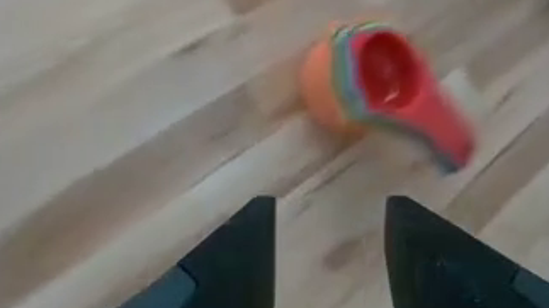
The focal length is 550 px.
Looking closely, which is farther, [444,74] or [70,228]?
[444,74]

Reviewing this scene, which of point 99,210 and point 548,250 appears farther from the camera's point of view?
point 548,250

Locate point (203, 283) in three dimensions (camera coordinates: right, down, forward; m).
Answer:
(-0.009, 0.016, 0.071)

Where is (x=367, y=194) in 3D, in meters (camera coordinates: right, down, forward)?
(0.076, 0.033, 0.444)

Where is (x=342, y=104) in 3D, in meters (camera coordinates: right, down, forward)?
(0.048, -0.035, 0.382)

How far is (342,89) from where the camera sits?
37.7 cm

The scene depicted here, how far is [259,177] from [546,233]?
303 mm

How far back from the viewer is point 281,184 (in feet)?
1.36

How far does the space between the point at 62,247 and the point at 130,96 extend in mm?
106

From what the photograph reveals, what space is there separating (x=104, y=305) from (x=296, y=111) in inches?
7.58

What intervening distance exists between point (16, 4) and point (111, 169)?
0.397ft

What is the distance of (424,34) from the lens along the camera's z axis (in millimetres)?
488

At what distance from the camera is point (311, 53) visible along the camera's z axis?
41.8 centimetres

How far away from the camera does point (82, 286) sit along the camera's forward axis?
35.0 centimetres

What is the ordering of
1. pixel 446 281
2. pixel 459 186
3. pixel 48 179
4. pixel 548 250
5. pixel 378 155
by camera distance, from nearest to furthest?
1. pixel 446 281
2. pixel 48 179
3. pixel 378 155
4. pixel 459 186
5. pixel 548 250

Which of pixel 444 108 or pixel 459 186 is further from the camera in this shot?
pixel 459 186

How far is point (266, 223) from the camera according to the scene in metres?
0.10

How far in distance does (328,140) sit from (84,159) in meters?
0.18

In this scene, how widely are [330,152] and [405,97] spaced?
0.247 ft

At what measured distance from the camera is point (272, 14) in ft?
1.40

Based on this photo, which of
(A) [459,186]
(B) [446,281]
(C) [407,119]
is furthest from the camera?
(A) [459,186]

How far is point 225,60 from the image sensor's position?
1.328ft

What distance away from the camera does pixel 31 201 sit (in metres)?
0.34
